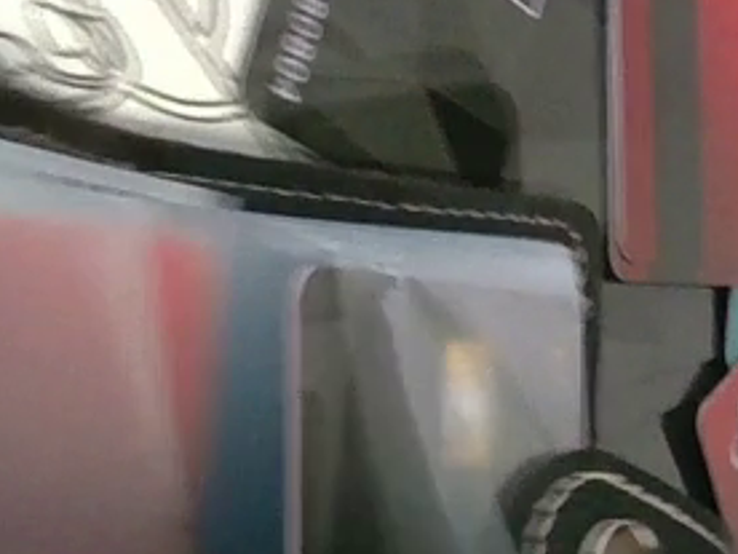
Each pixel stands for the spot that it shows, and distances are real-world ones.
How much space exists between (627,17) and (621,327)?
0.04 m

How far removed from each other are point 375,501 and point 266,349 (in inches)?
0.65

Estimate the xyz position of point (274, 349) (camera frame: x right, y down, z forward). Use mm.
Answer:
(-8, 6, 103)

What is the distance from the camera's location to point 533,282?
0.405 feet

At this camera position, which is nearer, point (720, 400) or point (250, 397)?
point (250, 397)

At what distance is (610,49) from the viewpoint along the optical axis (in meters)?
0.14

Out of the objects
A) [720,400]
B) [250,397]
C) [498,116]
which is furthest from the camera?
[720,400]

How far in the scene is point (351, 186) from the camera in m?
0.11

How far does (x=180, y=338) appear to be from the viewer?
0.316 feet

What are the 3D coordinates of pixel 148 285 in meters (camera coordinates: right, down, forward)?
(-0.018, 0.001, 0.095)

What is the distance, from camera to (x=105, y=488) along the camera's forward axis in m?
0.09

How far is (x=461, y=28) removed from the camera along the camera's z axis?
12.2 cm

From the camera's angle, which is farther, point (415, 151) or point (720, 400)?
point (720, 400)

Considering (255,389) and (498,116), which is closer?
(255,389)

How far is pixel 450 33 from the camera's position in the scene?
0.396 feet

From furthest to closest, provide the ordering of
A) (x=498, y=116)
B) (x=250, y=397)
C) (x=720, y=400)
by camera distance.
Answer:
(x=720, y=400) > (x=498, y=116) > (x=250, y=397)

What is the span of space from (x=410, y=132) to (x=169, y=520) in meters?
0.04

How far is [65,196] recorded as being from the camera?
0.298 feet

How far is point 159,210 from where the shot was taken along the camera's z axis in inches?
3.78

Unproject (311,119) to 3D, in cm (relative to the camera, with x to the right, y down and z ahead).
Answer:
(-0.5, -1.5, 10.8)

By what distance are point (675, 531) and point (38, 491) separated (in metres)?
0.07

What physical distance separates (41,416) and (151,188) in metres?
0.02
